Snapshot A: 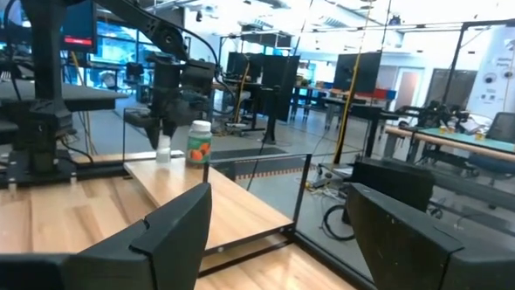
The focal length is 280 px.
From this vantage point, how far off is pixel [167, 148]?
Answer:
~69 centimetres.
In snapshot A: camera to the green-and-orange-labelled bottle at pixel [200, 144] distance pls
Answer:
~71 centimetres.
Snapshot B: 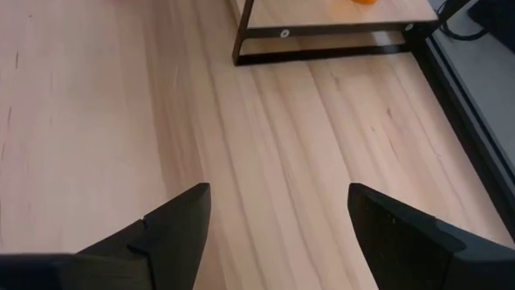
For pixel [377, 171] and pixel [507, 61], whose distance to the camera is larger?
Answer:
Pixel [507, 61].
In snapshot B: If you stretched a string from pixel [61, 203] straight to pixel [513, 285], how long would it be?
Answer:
~22 centimetres.
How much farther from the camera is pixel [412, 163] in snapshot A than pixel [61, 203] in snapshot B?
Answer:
231 centimetres.
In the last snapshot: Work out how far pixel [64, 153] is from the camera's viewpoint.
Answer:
~19 centimetres.
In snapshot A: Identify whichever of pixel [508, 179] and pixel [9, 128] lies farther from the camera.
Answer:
Pixel [508, 179].
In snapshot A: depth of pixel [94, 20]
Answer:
~99 centimetres.
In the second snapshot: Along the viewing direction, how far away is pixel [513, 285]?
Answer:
~5 centimetres.
